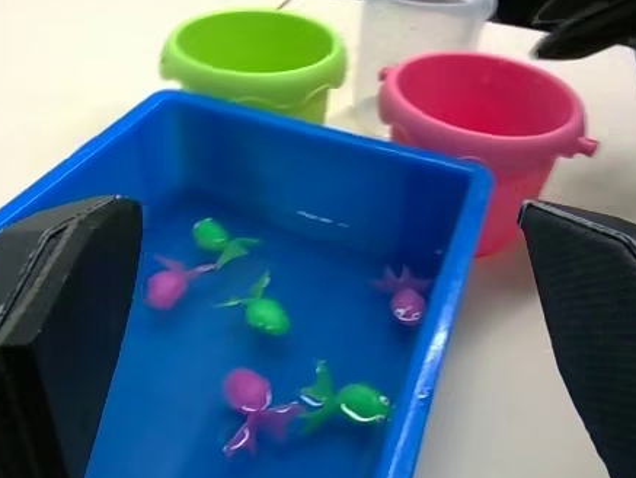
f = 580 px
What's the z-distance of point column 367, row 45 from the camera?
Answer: around 44.6 centimetres
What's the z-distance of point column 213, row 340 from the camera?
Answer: around 27.6 centimetres
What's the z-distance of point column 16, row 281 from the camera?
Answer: around 6.4 centimetres
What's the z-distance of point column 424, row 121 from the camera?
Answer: around 29.4 centimetres
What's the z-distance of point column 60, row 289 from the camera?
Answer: around 6.4 centimetres
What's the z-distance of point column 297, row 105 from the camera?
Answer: around 35.1 centimetres
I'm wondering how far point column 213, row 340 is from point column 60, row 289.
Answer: around 21.7 centimetres
